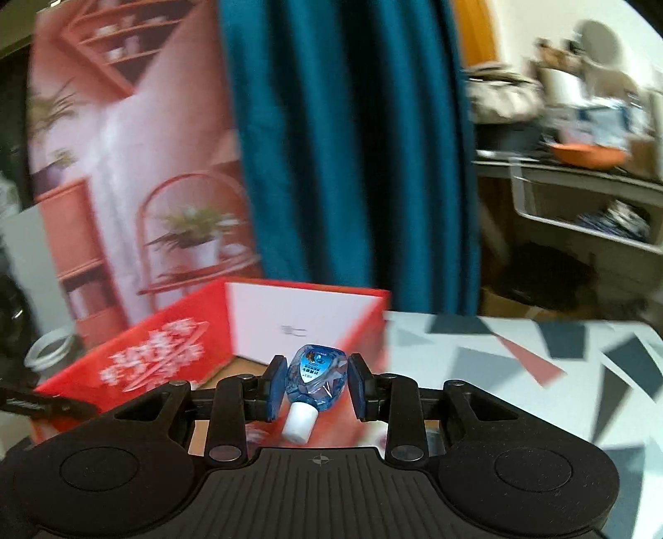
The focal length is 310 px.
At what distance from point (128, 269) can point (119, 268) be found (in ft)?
0.109

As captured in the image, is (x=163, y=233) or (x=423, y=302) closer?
(x=423, y=302)

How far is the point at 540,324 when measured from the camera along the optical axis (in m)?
0.410

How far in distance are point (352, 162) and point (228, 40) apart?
306 mm

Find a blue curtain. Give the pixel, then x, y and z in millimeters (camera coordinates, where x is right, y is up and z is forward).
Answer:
(352, 145), at (60, 240, 473)

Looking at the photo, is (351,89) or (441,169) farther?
(441,169)

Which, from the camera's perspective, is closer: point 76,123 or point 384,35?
point 384,35

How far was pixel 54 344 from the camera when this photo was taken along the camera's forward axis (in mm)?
1296

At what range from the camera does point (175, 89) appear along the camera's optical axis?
2.778ft

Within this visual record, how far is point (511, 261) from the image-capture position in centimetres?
87.3

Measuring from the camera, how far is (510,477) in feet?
0.139

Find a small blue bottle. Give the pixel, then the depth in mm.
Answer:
(316,373), 127 mm

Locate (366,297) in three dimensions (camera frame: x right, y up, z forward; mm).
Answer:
(51, -8, 318)

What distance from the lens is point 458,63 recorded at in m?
0.466

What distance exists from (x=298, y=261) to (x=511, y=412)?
0.528m

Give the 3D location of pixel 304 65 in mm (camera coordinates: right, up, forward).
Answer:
(-18, 347, 388)

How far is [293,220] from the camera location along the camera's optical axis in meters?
0.541

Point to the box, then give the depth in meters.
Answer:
(165,352), 0.336 meters

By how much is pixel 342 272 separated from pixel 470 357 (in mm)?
272

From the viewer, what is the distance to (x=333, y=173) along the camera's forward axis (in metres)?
0.478
